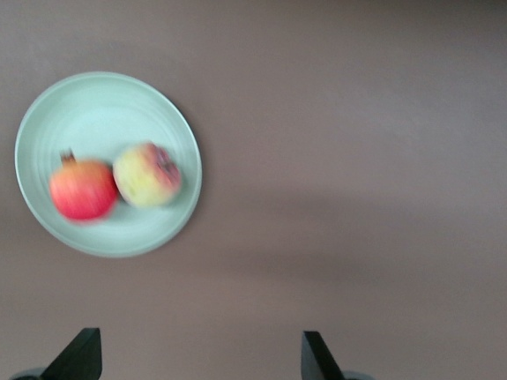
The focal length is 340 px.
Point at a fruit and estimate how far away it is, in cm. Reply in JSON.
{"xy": [147, 175], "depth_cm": 38.2}
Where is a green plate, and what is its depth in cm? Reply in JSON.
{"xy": [94, 114], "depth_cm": 42.3}
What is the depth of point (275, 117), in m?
0.44
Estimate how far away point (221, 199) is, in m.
0.47
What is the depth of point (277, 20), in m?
0.41
